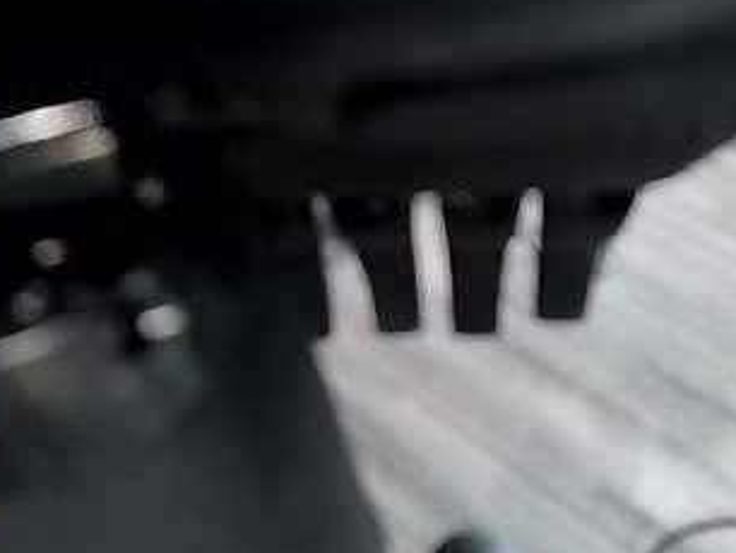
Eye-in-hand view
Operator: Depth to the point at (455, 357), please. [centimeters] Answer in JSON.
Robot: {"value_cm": 61.6}
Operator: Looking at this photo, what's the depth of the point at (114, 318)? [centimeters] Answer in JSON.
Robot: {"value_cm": 5.4}
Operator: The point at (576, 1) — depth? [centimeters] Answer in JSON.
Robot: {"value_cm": 5.6}
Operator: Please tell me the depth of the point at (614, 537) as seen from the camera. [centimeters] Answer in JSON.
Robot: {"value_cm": 52.3}
